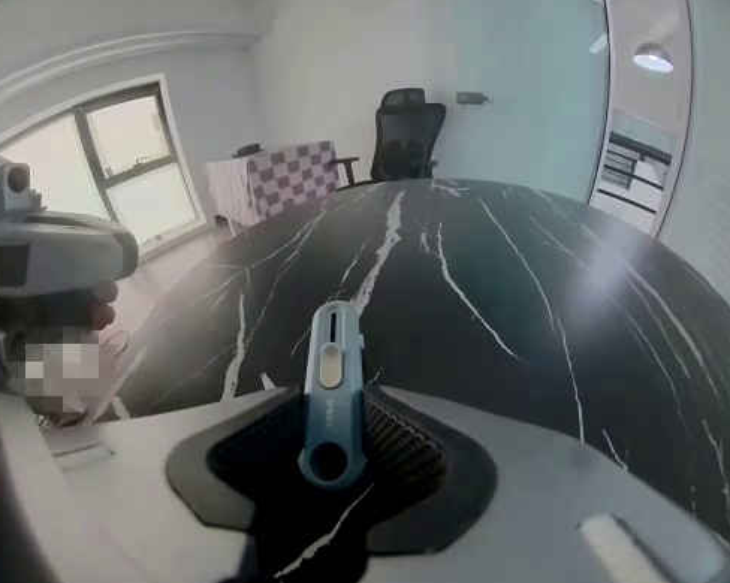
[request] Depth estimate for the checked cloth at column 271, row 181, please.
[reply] 111.5 cm
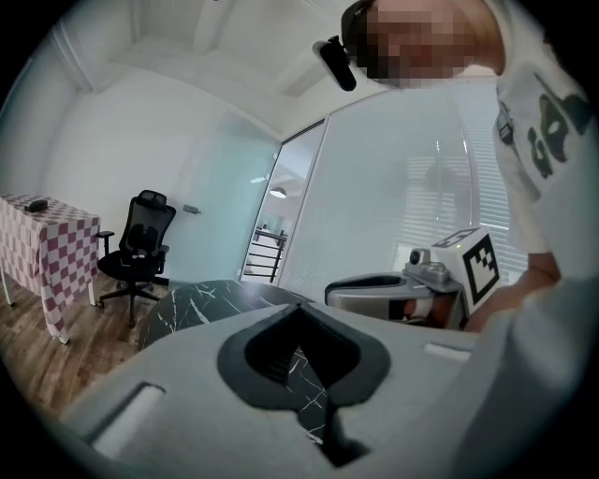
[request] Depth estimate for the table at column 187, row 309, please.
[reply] 38.5 cm
